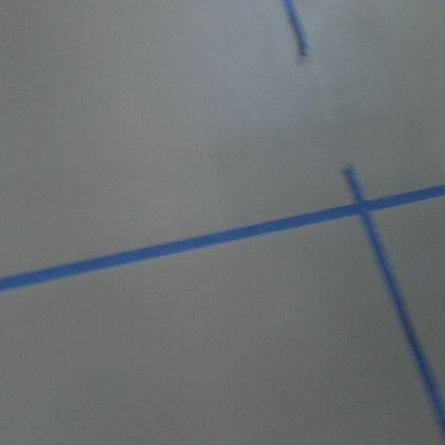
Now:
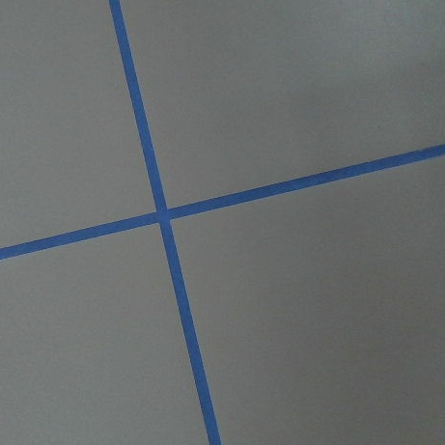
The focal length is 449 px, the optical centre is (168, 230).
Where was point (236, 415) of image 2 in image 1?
out of view
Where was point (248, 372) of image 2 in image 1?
out of view
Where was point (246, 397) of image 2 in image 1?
out of view
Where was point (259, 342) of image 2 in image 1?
out of view
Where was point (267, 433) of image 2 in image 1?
out of view
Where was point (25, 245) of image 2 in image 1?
out of view
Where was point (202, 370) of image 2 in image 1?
out of view
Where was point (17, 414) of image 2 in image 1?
out of view
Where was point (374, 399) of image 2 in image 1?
out of view
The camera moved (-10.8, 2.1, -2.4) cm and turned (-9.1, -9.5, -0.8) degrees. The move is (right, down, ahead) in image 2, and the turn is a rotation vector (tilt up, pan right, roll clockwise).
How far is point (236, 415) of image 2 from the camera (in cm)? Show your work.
Match in image 1: out of view, so can't triangulate
Estimated depth ≈ 38.1 cm
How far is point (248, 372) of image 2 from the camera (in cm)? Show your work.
Match in image 1: out of view, so can't triangulate
Estimated depth ≈ 38.4 cm
